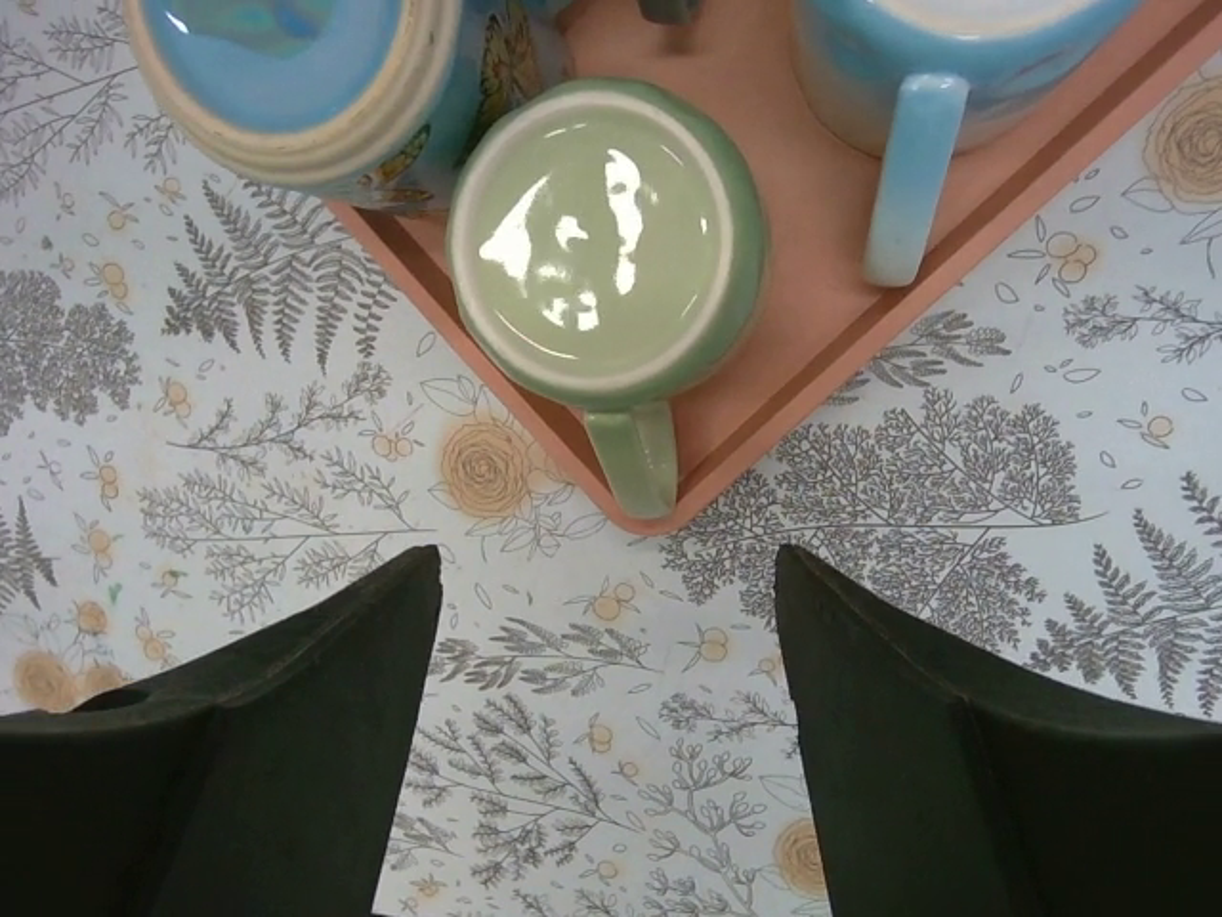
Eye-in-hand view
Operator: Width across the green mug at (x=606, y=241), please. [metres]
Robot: 0.078
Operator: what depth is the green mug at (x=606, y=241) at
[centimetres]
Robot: 18.1
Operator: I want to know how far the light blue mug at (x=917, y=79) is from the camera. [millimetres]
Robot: 168
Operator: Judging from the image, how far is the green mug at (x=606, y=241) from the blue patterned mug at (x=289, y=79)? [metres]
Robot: 0.078
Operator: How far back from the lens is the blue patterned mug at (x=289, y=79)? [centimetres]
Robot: 16.4
